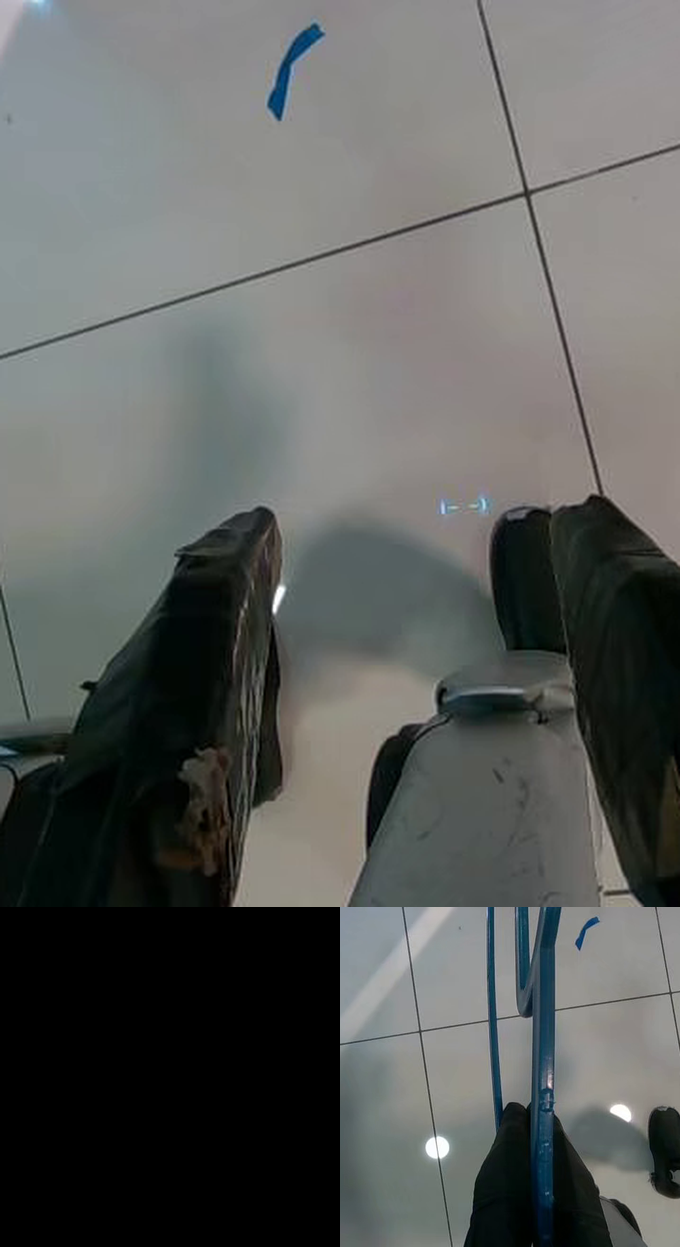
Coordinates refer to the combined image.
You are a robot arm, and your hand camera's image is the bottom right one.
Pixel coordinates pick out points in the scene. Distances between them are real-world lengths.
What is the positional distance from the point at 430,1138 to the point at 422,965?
1.380 ft

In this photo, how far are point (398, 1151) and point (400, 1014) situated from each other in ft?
1.081

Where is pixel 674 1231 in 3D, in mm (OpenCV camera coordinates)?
(370, 348, 644)

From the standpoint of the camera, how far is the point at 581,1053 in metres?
0.658

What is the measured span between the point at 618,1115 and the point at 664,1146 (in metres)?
0.113

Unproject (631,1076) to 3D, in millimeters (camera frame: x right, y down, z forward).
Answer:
(278, -1, 656)

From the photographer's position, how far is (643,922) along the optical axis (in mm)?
668

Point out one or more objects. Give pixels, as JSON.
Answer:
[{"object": "thin blue wire hanger", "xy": [543, 1042]}]

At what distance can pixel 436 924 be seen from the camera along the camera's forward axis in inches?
27.19

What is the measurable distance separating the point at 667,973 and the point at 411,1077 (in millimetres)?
650

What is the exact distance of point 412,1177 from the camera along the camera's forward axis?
66.9 centimetres

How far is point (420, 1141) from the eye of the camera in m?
0.672

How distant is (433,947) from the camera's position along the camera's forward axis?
688 mm

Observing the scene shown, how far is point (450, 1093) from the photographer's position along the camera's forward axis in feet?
2.206

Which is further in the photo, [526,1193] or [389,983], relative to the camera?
[389,983]

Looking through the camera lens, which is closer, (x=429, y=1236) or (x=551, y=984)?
(x=551, y=984)

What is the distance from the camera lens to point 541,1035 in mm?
62
